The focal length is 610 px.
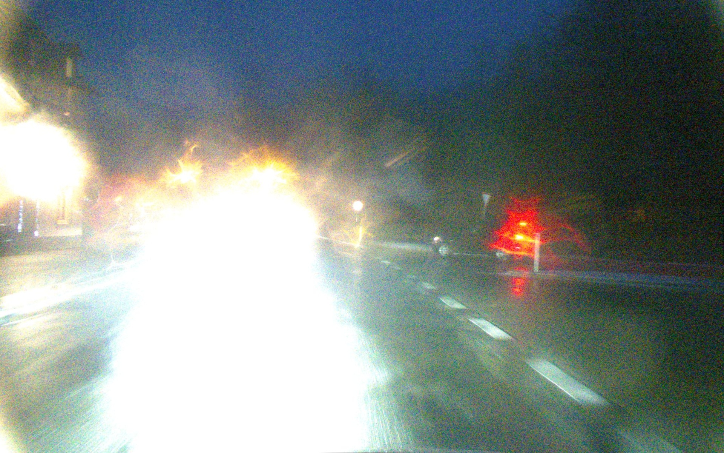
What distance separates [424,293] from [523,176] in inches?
876

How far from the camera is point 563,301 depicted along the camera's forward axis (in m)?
12.5

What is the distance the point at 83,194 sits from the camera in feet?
125

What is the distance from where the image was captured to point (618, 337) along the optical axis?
847 centimetres

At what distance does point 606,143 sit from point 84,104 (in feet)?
107

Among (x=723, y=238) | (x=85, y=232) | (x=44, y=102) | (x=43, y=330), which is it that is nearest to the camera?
(x=43, y=330)

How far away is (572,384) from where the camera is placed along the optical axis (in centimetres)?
595

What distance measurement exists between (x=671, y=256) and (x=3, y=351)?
1175 inches

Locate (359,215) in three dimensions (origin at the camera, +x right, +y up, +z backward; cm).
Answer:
(-63, 50, -4499)

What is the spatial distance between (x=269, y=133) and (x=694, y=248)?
1496 inches

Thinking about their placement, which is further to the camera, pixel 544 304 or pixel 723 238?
pixel 723 238

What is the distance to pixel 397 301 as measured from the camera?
39.1 feet

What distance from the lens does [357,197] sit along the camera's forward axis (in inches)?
1771

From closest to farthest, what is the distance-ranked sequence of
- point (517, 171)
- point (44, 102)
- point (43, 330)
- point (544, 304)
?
point (43, 330) → point (544, 304) → point (517, 171) → point (44, 102)

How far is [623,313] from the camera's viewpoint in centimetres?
1093

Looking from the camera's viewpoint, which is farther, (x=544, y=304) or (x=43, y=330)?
(x=544, y=304)

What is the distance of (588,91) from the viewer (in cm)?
3329

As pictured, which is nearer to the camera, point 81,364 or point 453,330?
point 81,364

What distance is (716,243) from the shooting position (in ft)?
93.7

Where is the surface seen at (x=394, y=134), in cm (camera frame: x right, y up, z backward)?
(241, 755, -5449)

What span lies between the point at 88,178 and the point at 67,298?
28416 millimetres

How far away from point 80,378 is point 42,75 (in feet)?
107

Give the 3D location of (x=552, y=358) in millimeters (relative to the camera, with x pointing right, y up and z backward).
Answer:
(2059, -1439, -6781)
